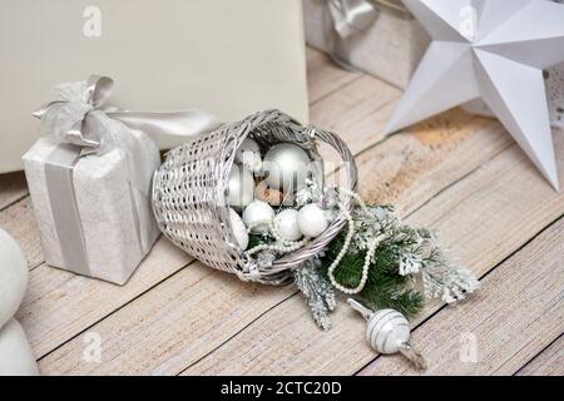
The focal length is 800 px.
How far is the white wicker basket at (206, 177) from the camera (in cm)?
115.0
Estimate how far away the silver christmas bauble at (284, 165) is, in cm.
120.2
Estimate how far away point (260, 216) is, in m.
1.166
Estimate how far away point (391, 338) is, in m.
1.081
